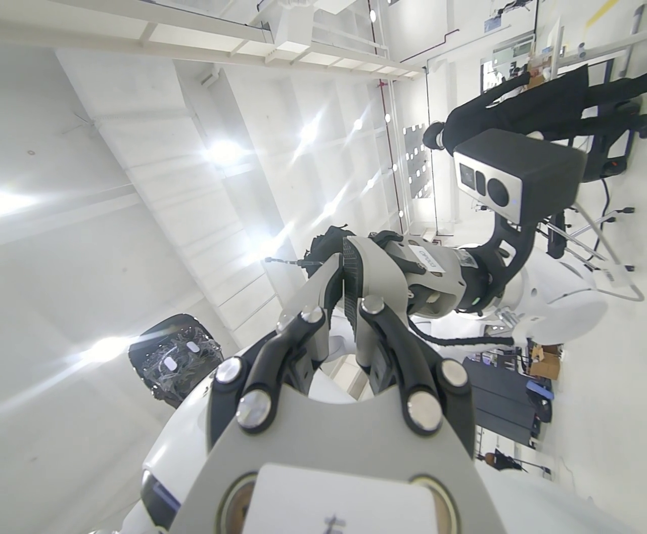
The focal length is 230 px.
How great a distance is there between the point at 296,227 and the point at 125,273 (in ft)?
10.944

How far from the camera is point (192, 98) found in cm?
432.3

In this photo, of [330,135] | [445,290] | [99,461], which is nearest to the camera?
[445,290]

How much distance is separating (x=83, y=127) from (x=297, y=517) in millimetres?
5780

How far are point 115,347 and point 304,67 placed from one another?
260.52 inches

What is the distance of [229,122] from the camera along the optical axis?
15.321ft

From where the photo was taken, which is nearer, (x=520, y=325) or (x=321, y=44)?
(x=520, y=325)

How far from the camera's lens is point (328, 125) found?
19.762 ft

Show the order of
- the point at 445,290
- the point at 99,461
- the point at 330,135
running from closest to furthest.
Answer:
the point at 445,290 < the point at 99,461 < the point at 330,135

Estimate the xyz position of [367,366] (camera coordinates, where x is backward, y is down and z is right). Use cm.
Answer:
(-9.4, 4.9, 1.0)

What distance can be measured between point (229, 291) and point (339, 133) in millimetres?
5046

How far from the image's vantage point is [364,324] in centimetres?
8.9

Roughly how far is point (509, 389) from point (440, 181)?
5.575 m

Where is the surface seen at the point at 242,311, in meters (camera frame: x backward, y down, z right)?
(-5.584, 1.528, -2.489)

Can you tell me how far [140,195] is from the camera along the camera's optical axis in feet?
13.086

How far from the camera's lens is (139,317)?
4098mm

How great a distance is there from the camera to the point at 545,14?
4.064m

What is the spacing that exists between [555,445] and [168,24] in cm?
818.3

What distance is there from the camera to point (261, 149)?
5.021 metres

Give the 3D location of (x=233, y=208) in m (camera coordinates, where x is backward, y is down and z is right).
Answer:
(-4.985, -0.927, -2.425)

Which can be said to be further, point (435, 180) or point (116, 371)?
point (435, 180)

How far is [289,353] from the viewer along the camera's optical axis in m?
0.074

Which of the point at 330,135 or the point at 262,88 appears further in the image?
the point at 330,135
